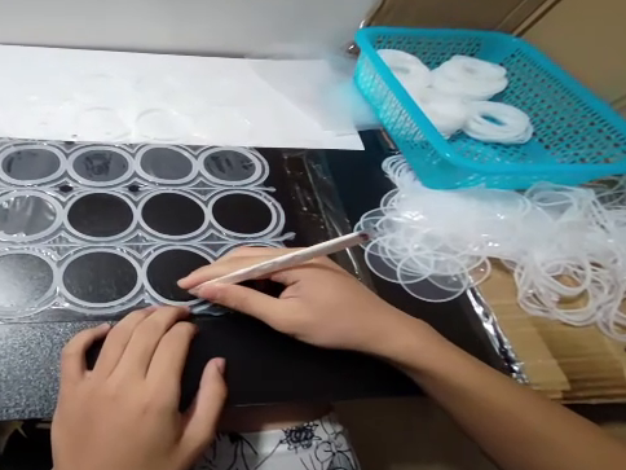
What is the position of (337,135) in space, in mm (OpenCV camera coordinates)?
(21, -142, 466)

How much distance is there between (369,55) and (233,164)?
0.214 metres

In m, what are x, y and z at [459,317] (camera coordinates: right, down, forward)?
(0.110, 0.090, 0.381)

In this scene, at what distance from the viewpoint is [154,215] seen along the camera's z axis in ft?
1.063

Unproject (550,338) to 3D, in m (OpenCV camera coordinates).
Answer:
(0.173, 0.108, 0.390)

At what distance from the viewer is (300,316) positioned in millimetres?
264

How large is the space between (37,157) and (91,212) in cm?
9.5

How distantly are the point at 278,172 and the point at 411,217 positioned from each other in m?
0.129

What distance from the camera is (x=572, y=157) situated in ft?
1.678

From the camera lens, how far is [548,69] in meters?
0.529

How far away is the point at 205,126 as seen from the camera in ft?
1.333

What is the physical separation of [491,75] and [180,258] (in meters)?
0.470

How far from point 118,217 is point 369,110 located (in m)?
0.338

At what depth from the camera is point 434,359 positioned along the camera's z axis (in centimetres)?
27.8

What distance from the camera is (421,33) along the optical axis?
1.741 feet

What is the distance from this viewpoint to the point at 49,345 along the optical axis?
0.763 ft

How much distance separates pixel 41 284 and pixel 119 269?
5.9cm

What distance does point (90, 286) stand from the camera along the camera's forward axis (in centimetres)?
26.6
